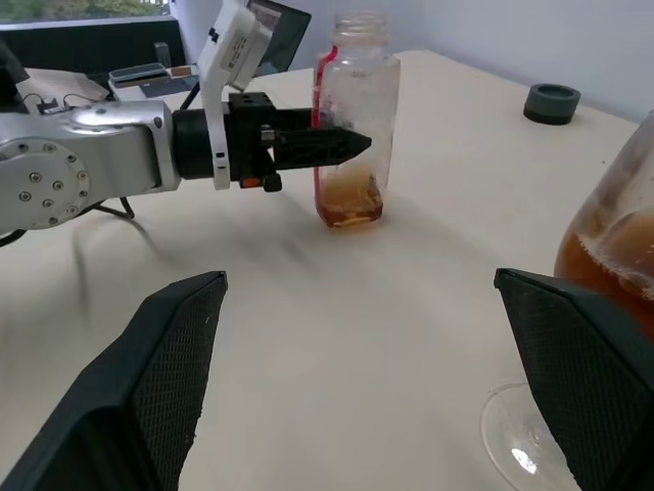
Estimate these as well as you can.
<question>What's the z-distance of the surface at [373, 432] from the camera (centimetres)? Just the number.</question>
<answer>21.5</answer>
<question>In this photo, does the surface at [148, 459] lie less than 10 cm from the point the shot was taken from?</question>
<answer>Yes</answer>
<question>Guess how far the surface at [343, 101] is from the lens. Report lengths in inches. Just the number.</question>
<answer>11.3</answer>
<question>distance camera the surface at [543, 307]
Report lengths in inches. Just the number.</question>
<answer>3.3</answer>
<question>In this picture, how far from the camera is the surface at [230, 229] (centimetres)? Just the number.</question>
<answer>35.6</answer>
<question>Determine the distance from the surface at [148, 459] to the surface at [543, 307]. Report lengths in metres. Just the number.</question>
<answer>0.079</answer>
